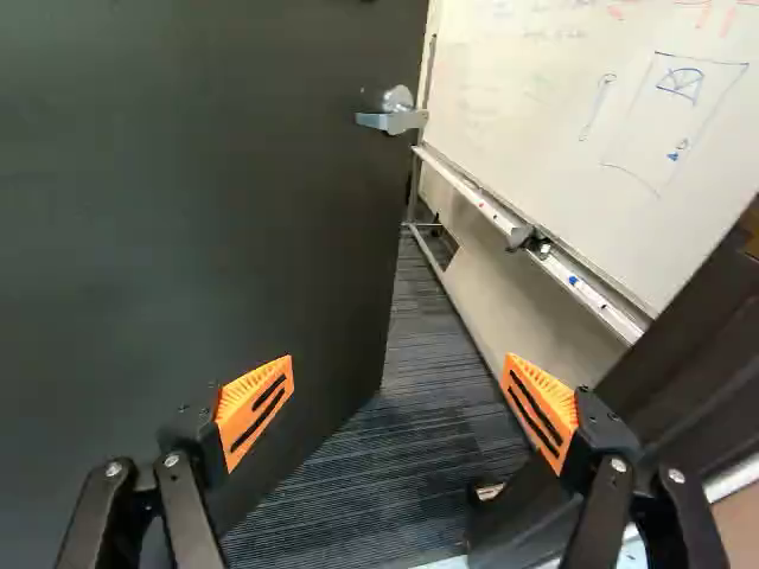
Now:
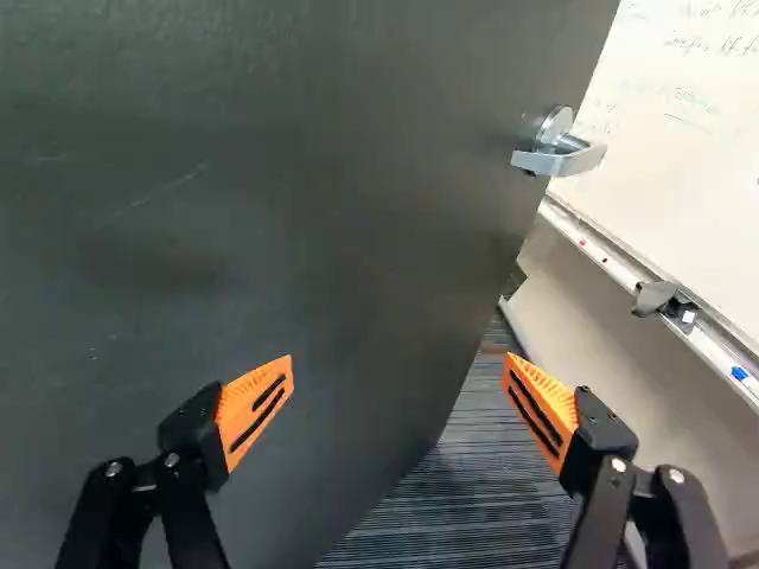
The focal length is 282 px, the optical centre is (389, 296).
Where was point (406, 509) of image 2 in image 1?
[352, 439]
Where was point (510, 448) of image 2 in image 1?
[442, 385]
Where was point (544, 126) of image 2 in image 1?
[385, 97]
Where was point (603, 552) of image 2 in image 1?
on the gripper
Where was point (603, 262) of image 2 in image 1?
[493, 218]
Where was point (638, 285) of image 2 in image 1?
[512, 230]
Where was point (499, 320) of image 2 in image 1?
[437, 287]
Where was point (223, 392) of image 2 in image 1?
on the gripper
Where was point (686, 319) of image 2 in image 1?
[543, 250]
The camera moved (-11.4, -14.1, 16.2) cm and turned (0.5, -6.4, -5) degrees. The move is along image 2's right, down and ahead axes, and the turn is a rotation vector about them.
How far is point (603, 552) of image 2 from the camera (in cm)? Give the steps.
Same point in image 1: it moves with the camera, so can't triangulate
Depth by eye ≈ 7.5 cm
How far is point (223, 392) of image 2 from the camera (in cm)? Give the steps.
Same point in image 1: it moves with the camera, so can't triangulate
Depth by eye ≈ 13.6 cm
